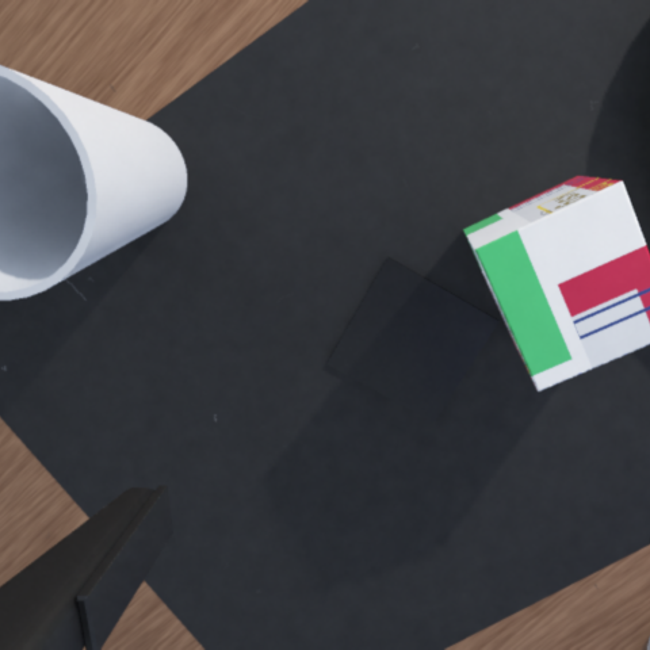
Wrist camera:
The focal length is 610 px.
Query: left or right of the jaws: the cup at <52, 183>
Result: left
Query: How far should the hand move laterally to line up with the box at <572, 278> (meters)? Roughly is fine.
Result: right 0.06 meters
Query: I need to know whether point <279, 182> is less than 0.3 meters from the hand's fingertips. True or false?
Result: true
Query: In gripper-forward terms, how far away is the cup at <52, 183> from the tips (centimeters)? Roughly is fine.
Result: 20 centimeters
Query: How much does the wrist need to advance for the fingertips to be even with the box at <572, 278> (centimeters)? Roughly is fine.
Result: 15 centimeters
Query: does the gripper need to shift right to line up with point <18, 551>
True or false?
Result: false
